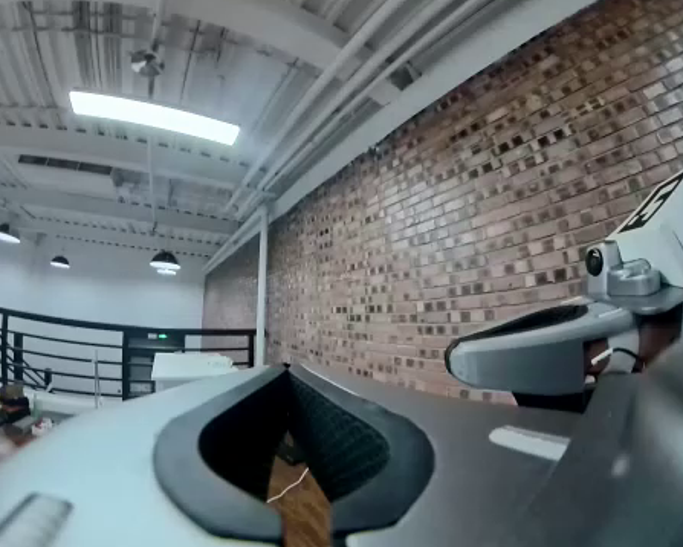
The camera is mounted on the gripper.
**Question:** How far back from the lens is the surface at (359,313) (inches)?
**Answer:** About 64.1 inches

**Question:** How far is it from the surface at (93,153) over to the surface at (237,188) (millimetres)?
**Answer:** About 1681 millimetres

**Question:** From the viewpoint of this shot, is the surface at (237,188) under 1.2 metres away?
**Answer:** No

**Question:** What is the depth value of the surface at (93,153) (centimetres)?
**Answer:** About 131.6 centimetres

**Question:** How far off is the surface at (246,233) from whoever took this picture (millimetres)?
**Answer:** About 3705 millimetres

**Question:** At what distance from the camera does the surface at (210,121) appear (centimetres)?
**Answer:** About 113.2 centimetres

